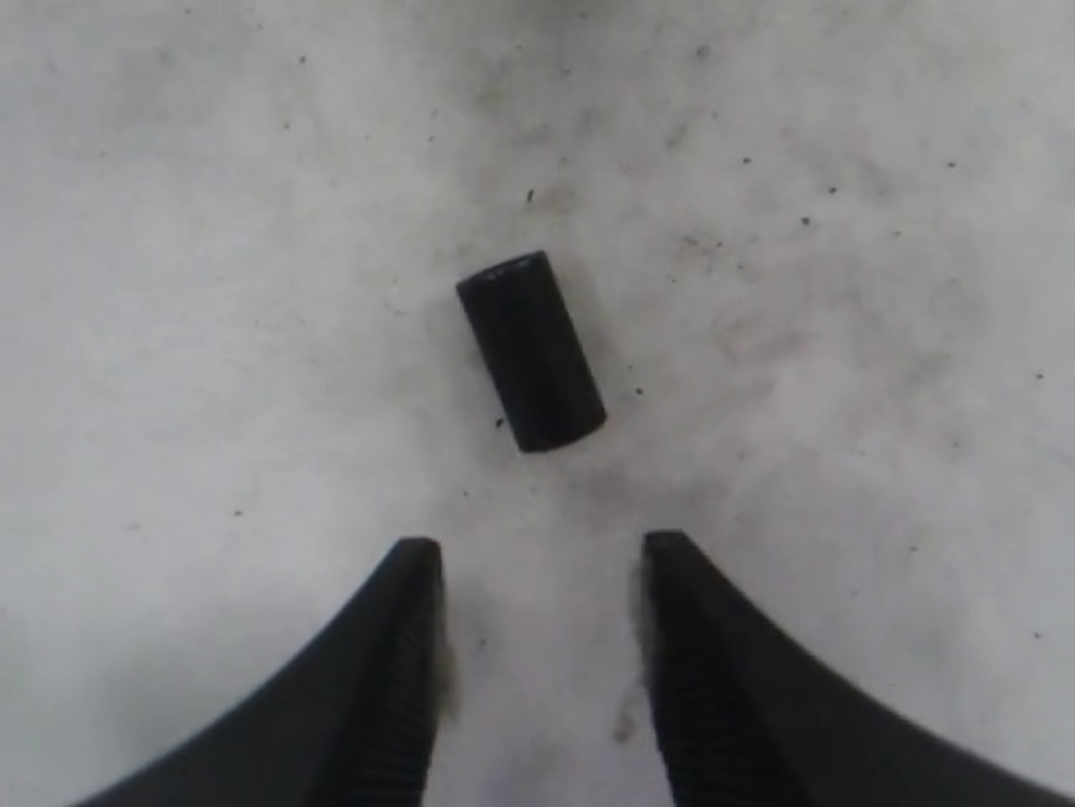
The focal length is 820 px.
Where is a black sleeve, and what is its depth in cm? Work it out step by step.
Location: (529, 348)
Edges: (498, 264), (568, 444)
Size in the image = √((568 − 498)² + (444 − 264)²) = 193 px
Physical size ≈ 3.5 cm
Distance from the camera = focal length × physical size ÷ size in the image = 820 × 3.5 ÷ 193 = 14.9 cm
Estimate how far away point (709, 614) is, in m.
0.091
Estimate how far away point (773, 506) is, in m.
0.171
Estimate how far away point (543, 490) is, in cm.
16.3
